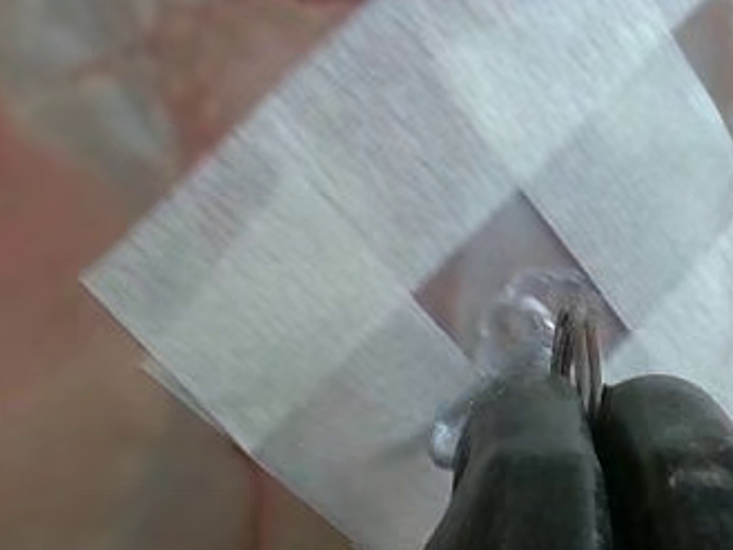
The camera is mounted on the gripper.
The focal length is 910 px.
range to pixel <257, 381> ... 5 in
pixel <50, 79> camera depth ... 5 in
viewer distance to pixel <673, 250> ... 6 in
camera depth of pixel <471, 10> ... 5 in
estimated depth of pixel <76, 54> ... 5 in
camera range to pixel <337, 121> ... 5 in
